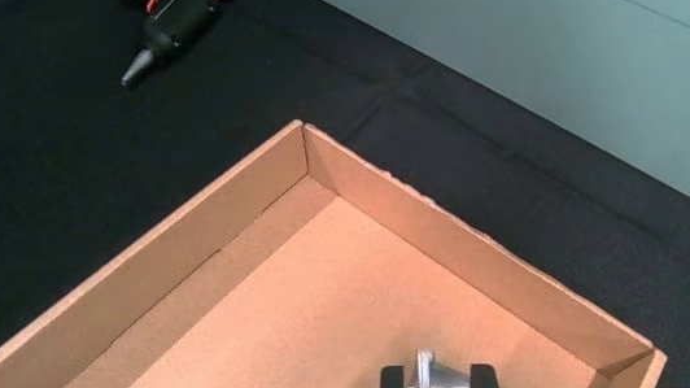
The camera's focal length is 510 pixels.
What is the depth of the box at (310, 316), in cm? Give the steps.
True span: about 22.5 cm
Edges: (33, 321), (602, 311)
Span in the image = sqrt((602 - 33)^2 + (321 - 311)^2) = 569 px
Depth = focal length * true span / span in the image = 510 * 22.5 / 569 = 20.2 cm
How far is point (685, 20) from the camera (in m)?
0.50
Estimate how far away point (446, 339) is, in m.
0.24
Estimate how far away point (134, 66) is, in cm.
31.7
